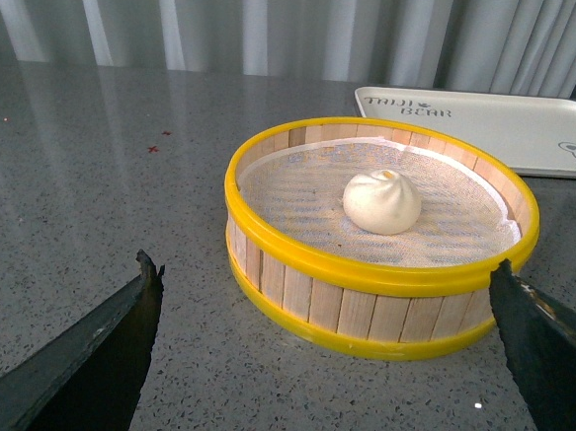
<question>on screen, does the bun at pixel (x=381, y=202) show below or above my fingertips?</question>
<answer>above</answer>
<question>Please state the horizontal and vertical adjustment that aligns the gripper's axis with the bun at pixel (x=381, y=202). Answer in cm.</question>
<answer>5.8 centimetres to the right / 7.1 centimetres down</answer>
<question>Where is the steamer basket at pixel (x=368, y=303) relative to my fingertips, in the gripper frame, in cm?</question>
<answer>3.4 centimetres to the right / 8.3 centimetres down / 7.6 centimetres forward</answer>
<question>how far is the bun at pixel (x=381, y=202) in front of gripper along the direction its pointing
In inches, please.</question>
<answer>6.3 inches</answer>
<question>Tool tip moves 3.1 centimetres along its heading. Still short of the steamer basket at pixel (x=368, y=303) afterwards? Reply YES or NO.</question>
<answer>YES</answer>
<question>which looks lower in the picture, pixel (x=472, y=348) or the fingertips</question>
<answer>pixel (x=472, y=348)</answer>
